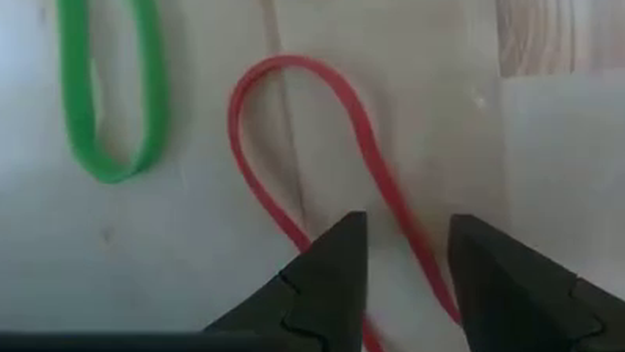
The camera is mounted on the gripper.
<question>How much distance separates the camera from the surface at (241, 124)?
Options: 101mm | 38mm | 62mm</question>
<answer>101mm</answer>
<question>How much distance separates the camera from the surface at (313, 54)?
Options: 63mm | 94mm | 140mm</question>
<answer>94mm</answer>
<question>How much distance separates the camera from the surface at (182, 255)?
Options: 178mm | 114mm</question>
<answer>114mm</answer>
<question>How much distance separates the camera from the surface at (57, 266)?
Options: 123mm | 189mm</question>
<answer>123mm</answer>
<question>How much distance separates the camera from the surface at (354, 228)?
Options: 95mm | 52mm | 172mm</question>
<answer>95mm</answer>
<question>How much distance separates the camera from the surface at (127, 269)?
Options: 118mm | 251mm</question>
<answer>118mm</answer>
